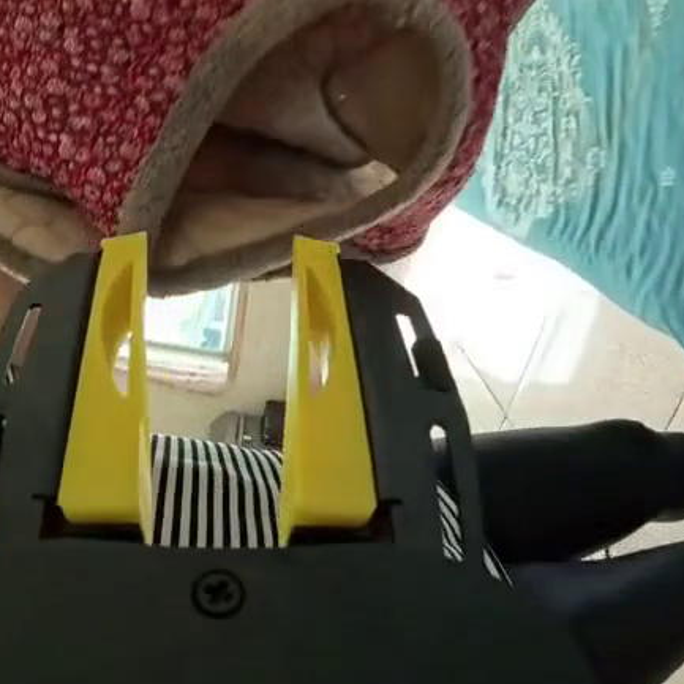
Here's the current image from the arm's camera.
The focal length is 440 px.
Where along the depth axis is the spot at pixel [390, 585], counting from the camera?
6 centimeters
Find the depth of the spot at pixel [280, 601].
5 centimeters
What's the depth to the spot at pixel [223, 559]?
5 centimeters
